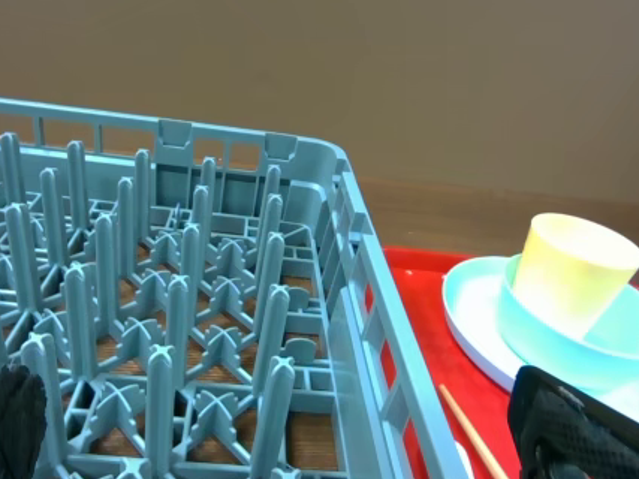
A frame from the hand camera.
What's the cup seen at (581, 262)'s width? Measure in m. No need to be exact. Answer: 0.07m
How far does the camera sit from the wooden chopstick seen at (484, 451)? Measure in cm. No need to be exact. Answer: 29cm
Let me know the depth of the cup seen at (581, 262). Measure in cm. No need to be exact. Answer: 33cm
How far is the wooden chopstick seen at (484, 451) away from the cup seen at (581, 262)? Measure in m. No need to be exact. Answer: 0.14m
